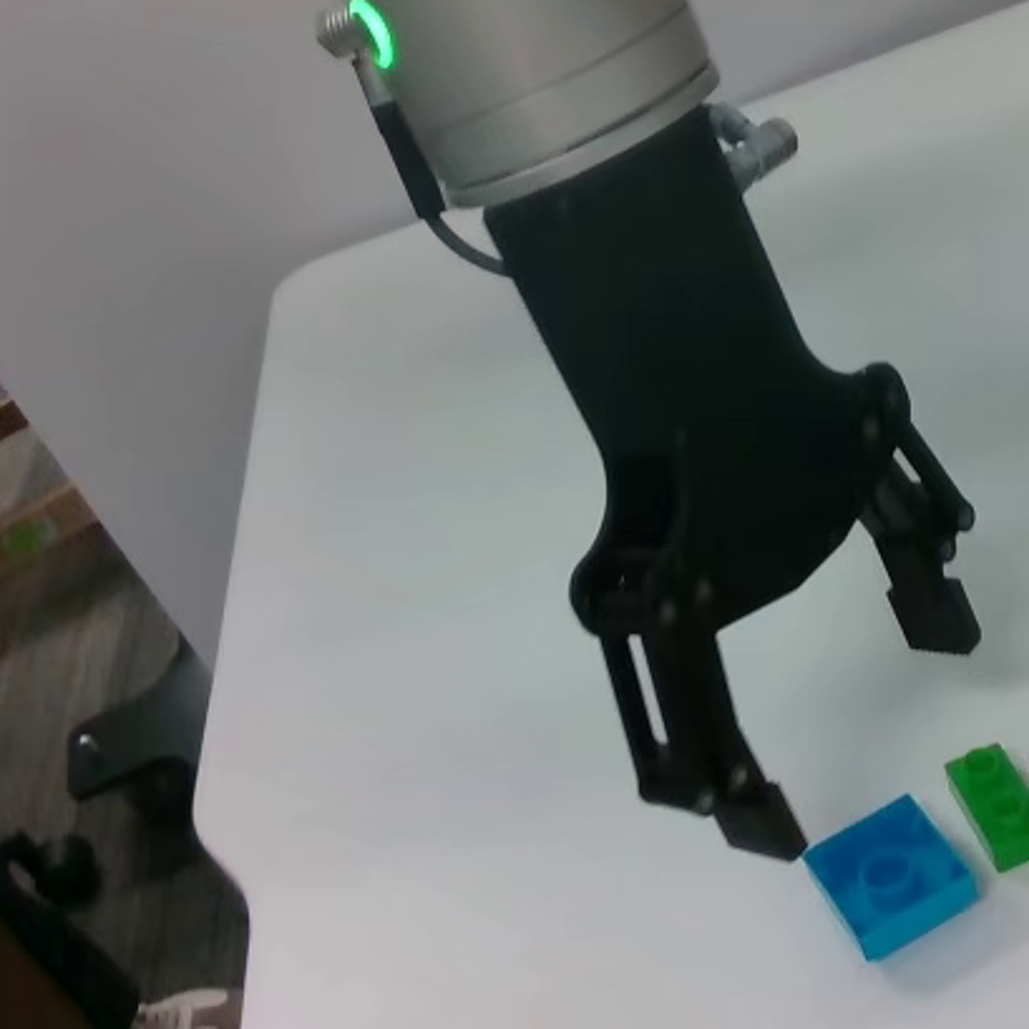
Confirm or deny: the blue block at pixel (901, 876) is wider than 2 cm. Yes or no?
yes

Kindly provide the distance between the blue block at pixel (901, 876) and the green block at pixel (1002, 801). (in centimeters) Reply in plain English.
The distance is about 3.1 cm.

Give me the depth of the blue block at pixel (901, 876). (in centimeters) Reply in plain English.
36.7 cm from the camera.

